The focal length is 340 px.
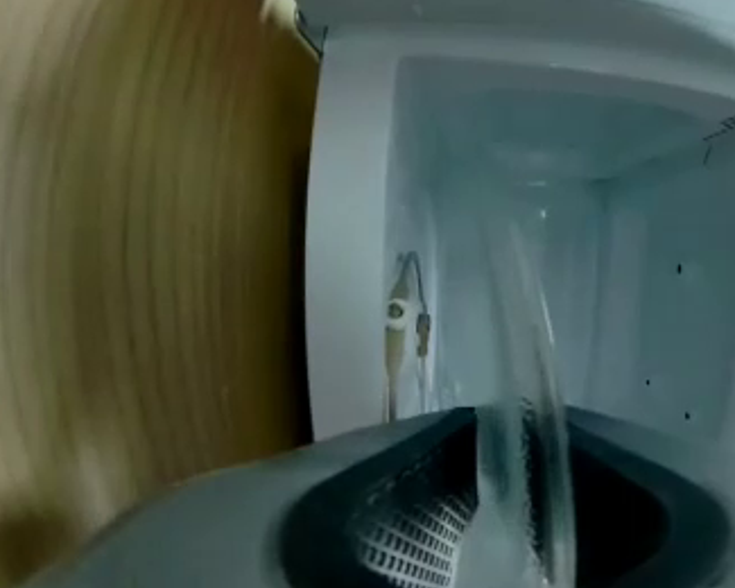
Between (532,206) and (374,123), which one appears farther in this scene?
(532,206)

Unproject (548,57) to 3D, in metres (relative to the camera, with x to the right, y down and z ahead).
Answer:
(0.058, -0.082, 0.089)

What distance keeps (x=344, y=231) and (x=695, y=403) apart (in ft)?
0.72

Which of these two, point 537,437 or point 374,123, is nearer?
point 537,437

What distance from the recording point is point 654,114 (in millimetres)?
108

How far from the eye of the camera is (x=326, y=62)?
0.11 m

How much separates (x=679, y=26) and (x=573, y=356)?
32.9cm

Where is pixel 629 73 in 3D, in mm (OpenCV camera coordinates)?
(89, -80, 82)

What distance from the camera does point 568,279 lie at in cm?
30.8

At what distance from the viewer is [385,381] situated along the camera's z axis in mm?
121

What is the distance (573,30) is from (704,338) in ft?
0.60

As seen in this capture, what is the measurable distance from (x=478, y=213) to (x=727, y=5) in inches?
11.20

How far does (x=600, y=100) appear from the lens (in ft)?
0.36

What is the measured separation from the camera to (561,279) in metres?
0.31

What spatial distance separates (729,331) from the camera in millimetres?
112

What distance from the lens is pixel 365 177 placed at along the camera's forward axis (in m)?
0.12

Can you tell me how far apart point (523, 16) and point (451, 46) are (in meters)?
0.03

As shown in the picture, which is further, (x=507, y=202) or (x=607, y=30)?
(x=507, y=202)

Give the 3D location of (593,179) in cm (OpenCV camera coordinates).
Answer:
(22.8, -11.7, 28.4)

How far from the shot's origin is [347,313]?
120 millimetres

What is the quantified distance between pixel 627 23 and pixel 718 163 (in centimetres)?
12.2
